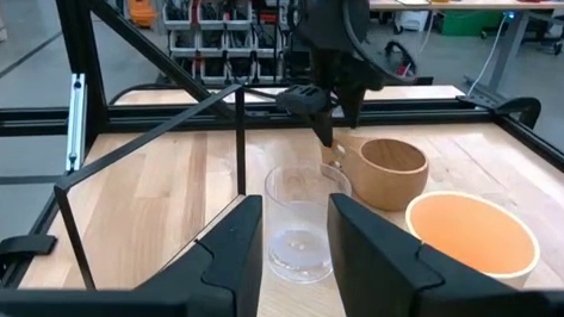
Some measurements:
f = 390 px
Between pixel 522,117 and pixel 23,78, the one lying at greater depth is pixel 23,78.
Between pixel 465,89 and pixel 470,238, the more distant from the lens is pixel 465,89.
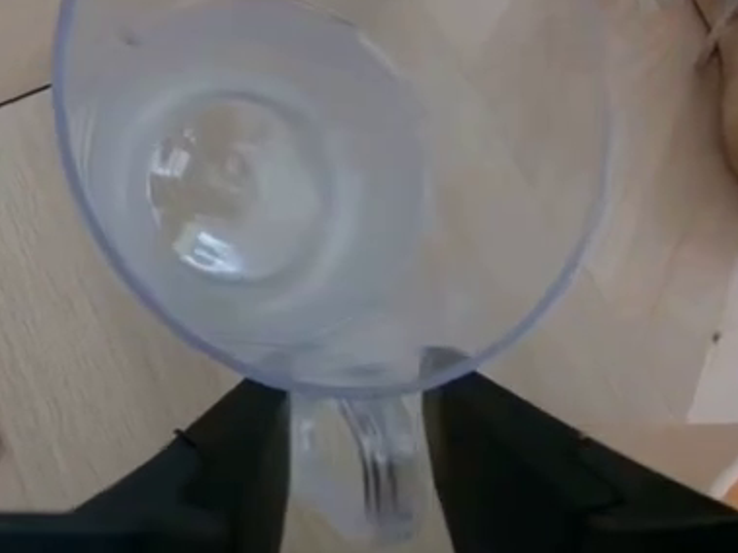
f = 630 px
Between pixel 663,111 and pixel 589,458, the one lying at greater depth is pixel 663,111.
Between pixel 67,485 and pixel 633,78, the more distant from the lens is pixel 633,78.
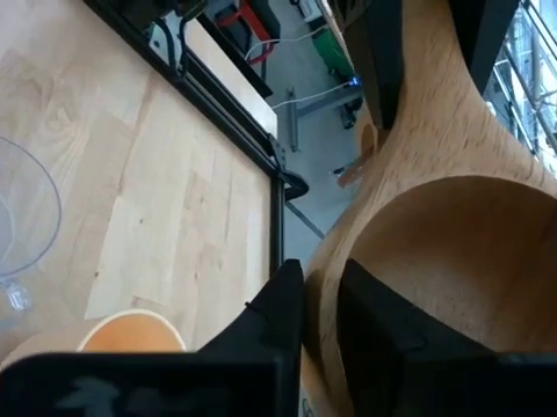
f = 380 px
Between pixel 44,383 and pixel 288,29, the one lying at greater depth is pixel 288,29.
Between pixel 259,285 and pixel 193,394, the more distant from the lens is pixel 259,285.
